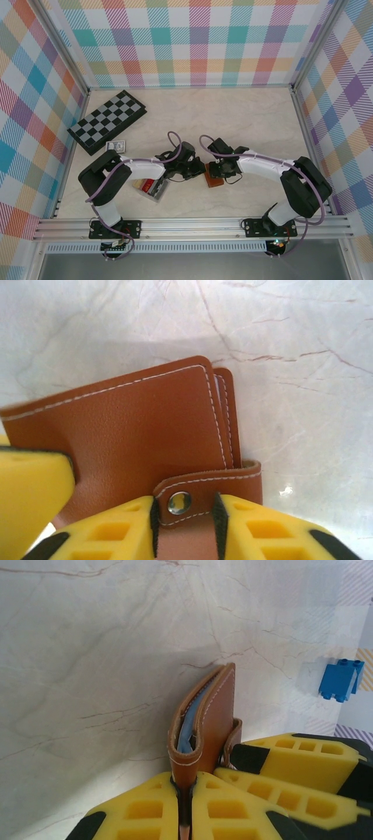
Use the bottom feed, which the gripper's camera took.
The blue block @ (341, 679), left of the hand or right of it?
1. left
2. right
2. right
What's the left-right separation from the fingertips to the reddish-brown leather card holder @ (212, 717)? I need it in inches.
0.5 inches right
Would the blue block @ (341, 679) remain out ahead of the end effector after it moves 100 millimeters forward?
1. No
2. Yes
2. Yes
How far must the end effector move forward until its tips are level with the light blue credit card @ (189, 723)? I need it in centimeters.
1.0 centimeters
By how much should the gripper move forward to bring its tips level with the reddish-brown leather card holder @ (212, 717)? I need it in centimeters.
2.1 centimeters
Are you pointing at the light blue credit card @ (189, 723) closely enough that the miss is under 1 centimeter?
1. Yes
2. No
2. No
